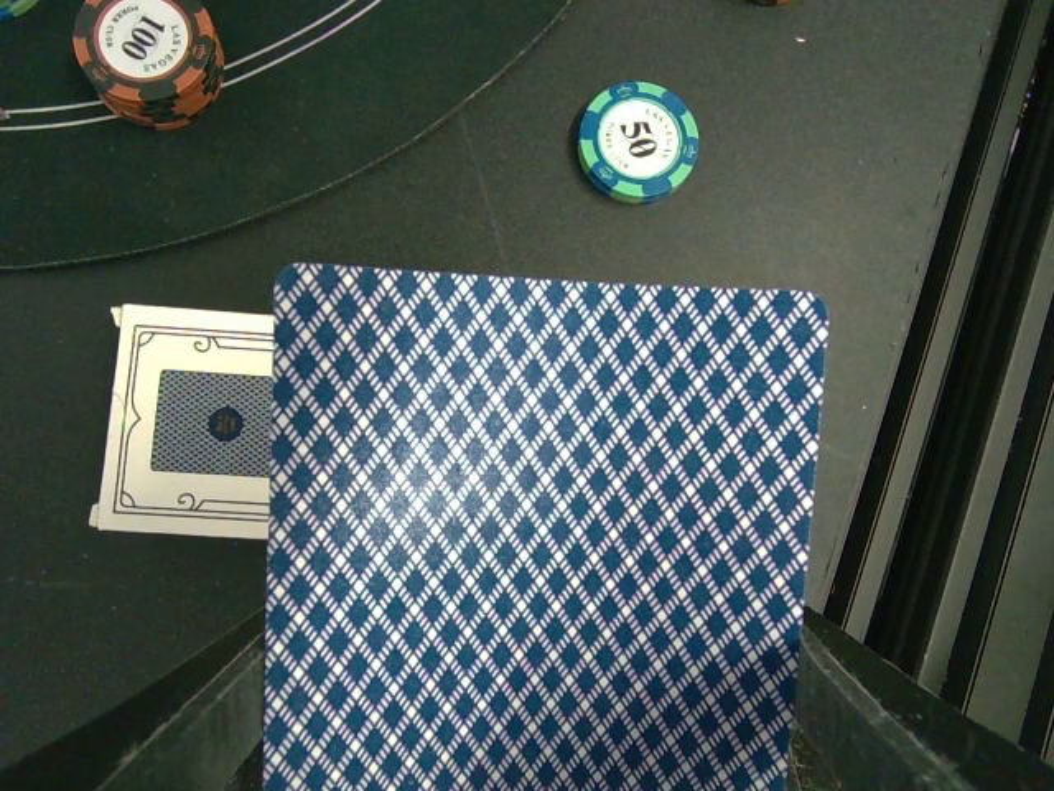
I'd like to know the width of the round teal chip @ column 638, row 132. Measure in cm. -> 4.0
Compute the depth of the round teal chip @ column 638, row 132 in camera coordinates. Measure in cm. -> 21.2
